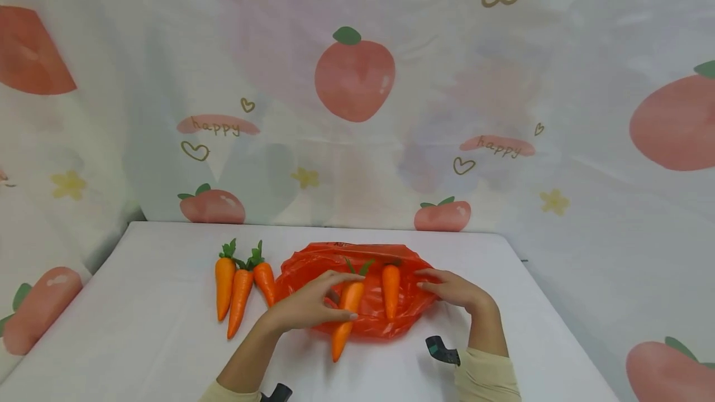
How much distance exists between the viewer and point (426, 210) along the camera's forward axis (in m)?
0.728

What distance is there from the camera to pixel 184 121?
1.802 ft

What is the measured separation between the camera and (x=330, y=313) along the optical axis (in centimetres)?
41.4

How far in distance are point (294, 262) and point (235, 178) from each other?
0.285m

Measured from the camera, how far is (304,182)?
25.72 inches

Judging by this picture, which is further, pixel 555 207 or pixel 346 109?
pixel 555 207

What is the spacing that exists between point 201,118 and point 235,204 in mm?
245

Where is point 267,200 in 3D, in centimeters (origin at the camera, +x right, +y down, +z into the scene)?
(-19.6, -0.2, 68.8)

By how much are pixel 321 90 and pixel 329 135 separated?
0.104 m

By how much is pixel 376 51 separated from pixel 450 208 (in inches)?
18.40

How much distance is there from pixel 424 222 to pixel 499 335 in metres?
0.376

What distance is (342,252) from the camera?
58.7 centimetres

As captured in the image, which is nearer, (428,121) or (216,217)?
(428,121)

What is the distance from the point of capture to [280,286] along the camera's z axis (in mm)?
490

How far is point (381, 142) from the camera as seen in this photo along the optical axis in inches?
23.17

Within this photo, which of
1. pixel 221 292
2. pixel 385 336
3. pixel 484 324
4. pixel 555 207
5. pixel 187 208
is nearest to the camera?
pixel 484 324

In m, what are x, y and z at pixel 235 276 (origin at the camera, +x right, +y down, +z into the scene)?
(-0.228, 0.174, 0.563)

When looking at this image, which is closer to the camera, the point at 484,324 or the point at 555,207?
the point at 484,324

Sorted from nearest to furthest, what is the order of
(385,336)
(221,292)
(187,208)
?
1. (385,336)
2. (221,292)
3. (187,208)

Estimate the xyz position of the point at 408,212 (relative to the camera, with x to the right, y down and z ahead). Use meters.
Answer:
(0.173, 0.032, 0.725)

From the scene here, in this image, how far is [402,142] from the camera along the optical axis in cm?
59.6

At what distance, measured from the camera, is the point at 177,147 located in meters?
0.581

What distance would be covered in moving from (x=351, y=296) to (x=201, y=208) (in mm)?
468
